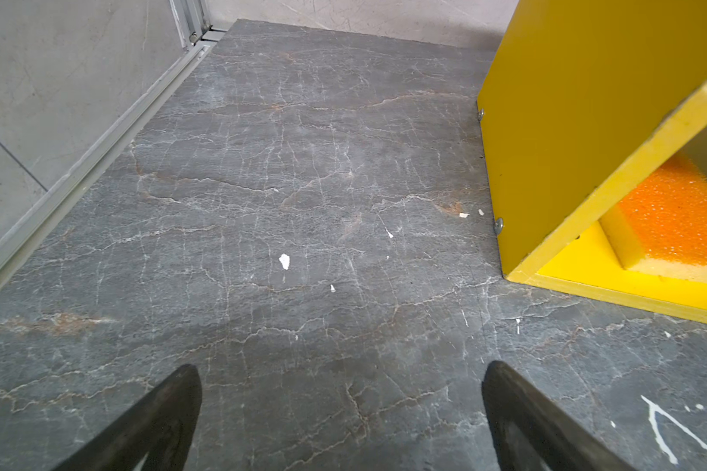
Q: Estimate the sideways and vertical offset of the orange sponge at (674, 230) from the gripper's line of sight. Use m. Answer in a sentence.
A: You'd go 0.20 m to the right and 0.01 m up.
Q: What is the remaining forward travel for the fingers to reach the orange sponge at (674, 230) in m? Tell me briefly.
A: About 0.09 m.
